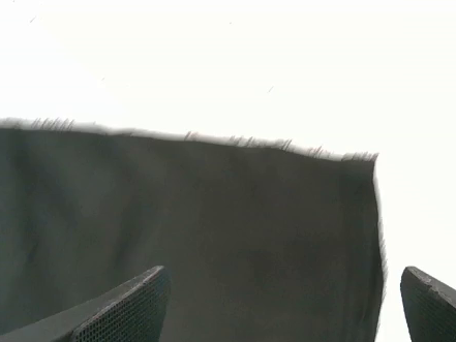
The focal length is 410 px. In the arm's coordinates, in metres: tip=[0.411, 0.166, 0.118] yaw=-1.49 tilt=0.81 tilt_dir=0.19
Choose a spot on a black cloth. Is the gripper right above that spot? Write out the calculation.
Black cloth: at (263, 235)
Spot straight below the gripper: (304, 243)
Offset right in the image ≈ -0.027 m
Offset up in the image ≈ 0.004 m
Image right, in the arm's axes = (cos(yaw), sin(yaw)) = (cos(-1.49), sin(-1.49)) = (0.081, -0.997)
Image up, in the arm's axes = (-sin(yaw), cos(yaw)) = (0.997, 0.081)
Move = offset right × image right + offset up × image up = -0.027 × (0.081, -0.997) + 0.004 × (0.997, 0.081) = (0.002, 0.027) m
Target = tip + move = (0.411, 0.166) + (0.002, 0.027) = (0.413, 0.193) m
Length of the move = √(0.002² + 0.027²) = 0.027 m
Lined up (within 0.02 m)? 0.027 ≥ 0.02, so no
